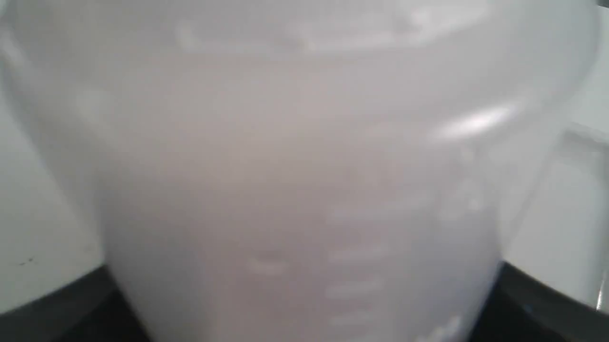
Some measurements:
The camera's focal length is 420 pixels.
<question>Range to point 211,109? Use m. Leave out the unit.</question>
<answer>0.244</answer>
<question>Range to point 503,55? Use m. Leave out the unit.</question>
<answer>0.289</answer>
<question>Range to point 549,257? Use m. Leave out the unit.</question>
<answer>0.190</answer>
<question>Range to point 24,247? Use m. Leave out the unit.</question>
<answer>0.191</answer>
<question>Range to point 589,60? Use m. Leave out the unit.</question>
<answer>0.280</answer>
